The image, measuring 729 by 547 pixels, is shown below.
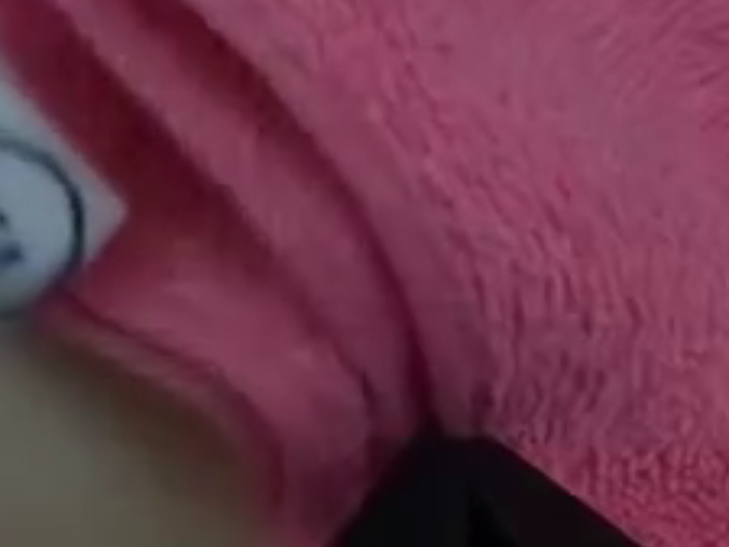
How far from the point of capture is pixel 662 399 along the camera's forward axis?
0.426 feet

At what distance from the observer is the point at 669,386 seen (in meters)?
0.131

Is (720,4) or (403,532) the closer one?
(403,532)

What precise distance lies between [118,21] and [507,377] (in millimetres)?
57

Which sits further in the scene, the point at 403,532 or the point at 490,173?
the point at 490,173

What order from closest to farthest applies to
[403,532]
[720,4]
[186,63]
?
[403,532] → [186,63] → [720,4]

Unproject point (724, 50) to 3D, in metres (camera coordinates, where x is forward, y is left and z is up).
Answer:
(0.149, -0.051, 0.031)

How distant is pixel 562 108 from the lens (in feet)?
0.426

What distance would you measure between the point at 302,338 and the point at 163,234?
0.058 feet

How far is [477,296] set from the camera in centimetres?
11.8

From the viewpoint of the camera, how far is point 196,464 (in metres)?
0.107

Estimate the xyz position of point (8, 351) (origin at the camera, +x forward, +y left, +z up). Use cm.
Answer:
(9.9, 3.4, -0.7)

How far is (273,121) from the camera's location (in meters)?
0.112

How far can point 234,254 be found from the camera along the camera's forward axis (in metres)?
0.109

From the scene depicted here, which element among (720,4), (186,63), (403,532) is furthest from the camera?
(720,4)

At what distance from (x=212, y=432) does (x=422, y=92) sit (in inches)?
1.75

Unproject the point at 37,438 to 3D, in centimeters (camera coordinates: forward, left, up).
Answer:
(9.9, 3.1, -1.6)

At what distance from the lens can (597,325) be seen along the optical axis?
12.5 centimetres

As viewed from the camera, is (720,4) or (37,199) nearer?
(37,199)

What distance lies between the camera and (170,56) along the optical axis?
0.108 metres

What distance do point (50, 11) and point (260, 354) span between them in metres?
0.040

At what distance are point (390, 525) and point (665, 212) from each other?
7.1 centimetres

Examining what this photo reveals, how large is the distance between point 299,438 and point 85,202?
3.2 centimetres
